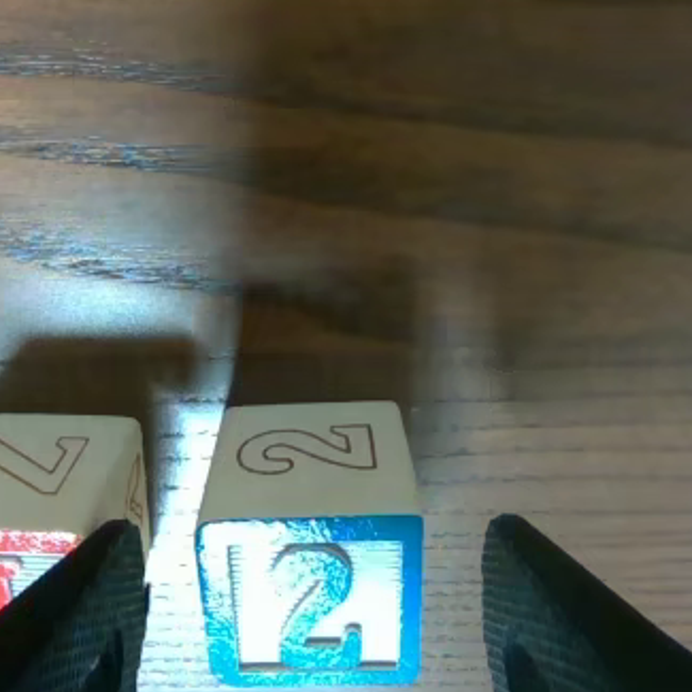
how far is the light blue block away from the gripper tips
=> Approximately 4mm
